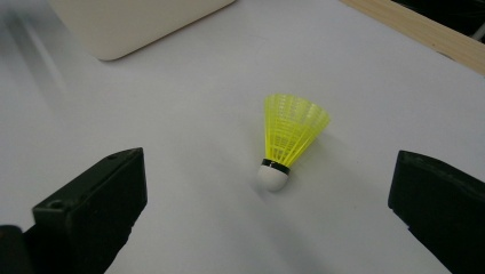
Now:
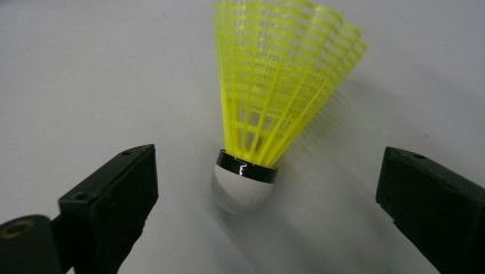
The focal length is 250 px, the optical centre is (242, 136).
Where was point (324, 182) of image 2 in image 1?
[310, 180]
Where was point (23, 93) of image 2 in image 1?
[134, 120]
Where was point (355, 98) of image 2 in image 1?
[325, 142]
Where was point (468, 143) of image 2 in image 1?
[374, 167]
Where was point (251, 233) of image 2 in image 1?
[274, 202]
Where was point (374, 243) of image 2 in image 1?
[333, 208]
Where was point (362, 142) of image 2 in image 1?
[328, 163]
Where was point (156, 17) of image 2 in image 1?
[218, 87]
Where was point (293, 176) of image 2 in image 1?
[295, 176]
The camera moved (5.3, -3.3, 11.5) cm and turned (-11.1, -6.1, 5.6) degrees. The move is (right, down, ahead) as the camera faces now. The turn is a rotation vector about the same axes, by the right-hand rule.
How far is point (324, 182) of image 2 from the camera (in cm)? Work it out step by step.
In image 1: (310, 180)
Lens distortion: small
With the camera's turn undone = (310, 180) rotated by (11.1, 6.1, -5.6) degrees = (340, 124)
Parallax in y = 124 - 182 = -58 px
Pixels from centre = 124 - 136 = -12 px
Depth = (focal length × move down - pixels from centre × move ahead) / parallax = (250 × (-3.3) - (-12) × 11.5) / (-58) = (-825 - (-138)) / (-58) = -687 / (-58) = 11.8 cm
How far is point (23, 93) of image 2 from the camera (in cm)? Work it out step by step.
In image 1: (134, 120)
Lens distortion: small
With the camera's turn undone = (134, 120) rotated by (11.1, 6.1, -5.6) degrees = (159, 81)
Parallax in x = 159 - 23 = 136 px
Pixels from centre = 159 - 242 = -83 px
Depth = (focal length × move right - pixels from centre × move ahead) / parallax = (250 × 5.3 - (-83) × 11.5) / 136 = (1325 - (-954.5)) / 136 = 2279.5 / 136 = 16.8 cm
